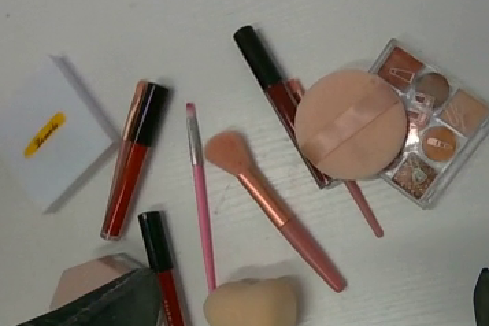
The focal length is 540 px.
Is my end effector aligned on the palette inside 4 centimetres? nope
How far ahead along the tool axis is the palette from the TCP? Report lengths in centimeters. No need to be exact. Around 14 centimetres to go.
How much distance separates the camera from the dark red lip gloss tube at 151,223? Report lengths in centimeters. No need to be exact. Somewhere near 33 centimetres.
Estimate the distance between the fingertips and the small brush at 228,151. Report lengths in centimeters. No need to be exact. The gap is 18 centimetres.
